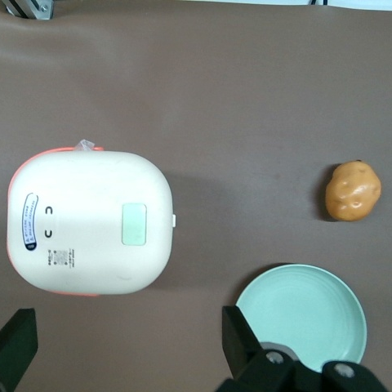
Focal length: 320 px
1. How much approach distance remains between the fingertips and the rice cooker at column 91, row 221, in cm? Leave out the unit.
18.7
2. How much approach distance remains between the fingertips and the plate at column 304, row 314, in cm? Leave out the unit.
31.6
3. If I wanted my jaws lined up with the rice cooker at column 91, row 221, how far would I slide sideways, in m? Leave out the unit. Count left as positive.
0.056
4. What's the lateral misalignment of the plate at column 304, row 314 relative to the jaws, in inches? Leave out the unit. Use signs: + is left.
-9.7
